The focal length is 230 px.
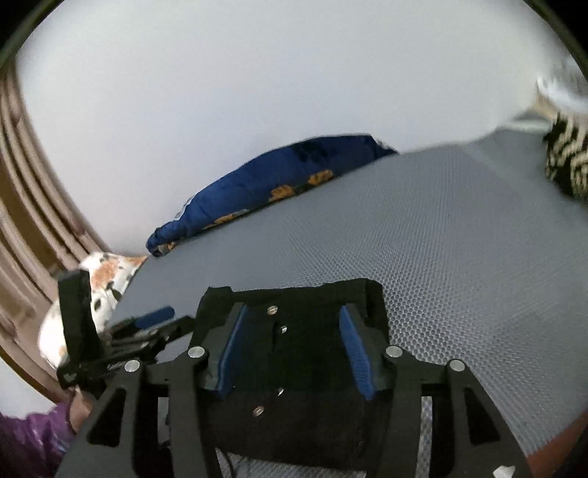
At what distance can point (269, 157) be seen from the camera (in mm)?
493

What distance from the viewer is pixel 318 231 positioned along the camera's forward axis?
1.255 feet

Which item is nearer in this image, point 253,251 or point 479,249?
point 479,249

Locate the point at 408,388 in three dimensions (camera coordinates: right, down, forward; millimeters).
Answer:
(37, 44, 54)

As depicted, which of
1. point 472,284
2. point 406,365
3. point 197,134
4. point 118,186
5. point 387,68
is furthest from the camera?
point 118,186

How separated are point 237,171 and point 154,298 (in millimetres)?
395

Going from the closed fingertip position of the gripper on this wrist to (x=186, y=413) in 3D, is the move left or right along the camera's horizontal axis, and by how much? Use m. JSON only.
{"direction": "left", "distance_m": 0.031}

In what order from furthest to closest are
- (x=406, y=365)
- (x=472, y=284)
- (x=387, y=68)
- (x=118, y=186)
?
(x=118, y=186) > (x=387, y=68) > (x=472, y=284) > (x=406, y=365)

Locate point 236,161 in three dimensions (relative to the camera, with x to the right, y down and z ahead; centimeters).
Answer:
(-15.4, -23.5, 57.0)

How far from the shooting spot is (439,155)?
1.232 feet

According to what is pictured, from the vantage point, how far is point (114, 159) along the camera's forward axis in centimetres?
59.0

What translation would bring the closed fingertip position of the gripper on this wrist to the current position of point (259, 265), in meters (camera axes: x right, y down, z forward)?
(-0.059, -0.006, 0.262)

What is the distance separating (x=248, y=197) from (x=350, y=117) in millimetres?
305

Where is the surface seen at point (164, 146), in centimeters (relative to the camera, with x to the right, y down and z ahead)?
(-39.1, -31.0, 55.7)

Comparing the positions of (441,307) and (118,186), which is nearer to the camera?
(441,307)

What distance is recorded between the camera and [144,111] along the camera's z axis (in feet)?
1.533

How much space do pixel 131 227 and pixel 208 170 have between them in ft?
1.717

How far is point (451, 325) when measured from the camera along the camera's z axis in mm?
167

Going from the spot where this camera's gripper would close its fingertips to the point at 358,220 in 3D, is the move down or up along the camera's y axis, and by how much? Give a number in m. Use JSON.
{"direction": "up", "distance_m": 0.081}

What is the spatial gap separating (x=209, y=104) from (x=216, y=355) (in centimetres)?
59.3

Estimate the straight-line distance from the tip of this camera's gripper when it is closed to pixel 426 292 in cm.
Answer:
16.2

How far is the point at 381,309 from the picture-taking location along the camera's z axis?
0.709ft

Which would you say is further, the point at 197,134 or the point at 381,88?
the point at 197,134

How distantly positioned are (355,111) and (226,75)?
0.316m

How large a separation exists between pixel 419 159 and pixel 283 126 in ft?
1.054

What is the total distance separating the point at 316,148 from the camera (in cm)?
44.8

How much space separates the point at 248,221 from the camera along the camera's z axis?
1.806ft
